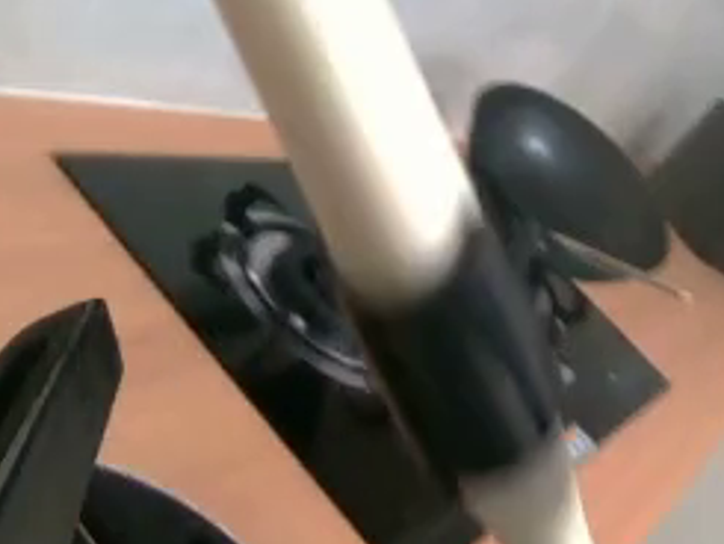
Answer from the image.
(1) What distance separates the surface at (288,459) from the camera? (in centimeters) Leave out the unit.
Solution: 67.6
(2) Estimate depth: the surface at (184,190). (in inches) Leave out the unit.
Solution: 31.9
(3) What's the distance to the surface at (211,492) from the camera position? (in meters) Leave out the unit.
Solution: 0.602
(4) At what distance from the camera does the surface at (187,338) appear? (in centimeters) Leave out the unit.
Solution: 69.8
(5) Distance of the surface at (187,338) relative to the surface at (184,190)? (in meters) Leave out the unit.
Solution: 0.160
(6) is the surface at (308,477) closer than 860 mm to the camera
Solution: yes
